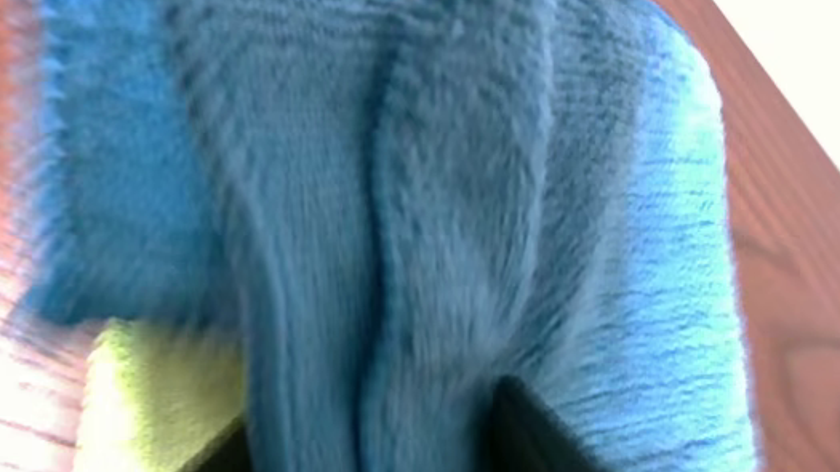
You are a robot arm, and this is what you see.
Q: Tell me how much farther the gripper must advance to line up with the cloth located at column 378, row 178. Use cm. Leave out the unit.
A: 1.8
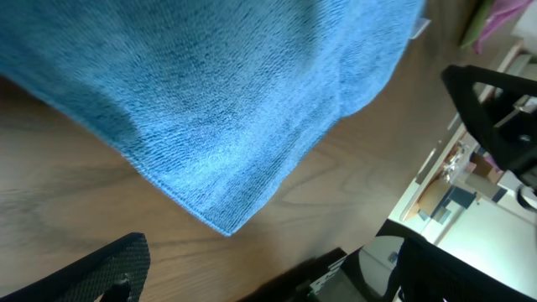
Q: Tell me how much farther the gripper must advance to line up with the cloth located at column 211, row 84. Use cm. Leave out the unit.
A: 6.5
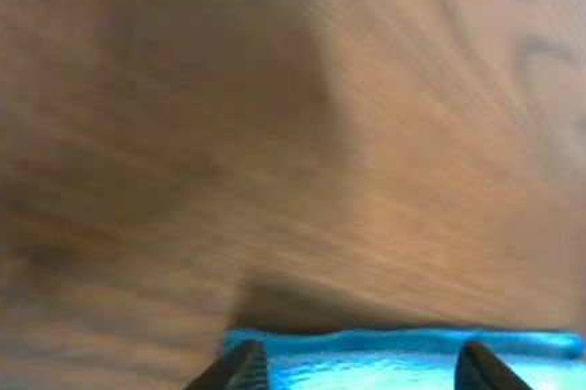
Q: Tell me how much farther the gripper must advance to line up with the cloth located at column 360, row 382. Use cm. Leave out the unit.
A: 5.0
